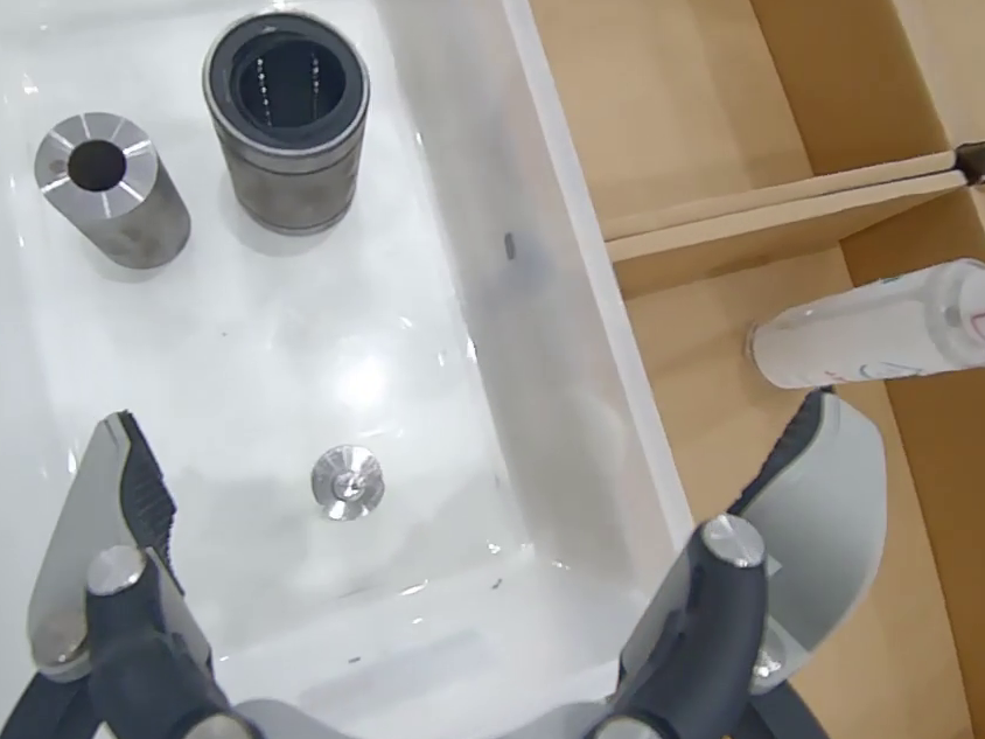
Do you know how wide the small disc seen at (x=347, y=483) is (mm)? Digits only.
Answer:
30
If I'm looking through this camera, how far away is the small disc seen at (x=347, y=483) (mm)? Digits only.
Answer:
235
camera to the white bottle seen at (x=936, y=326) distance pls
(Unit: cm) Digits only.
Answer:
18.8
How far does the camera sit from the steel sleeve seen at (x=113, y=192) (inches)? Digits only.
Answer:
7.1
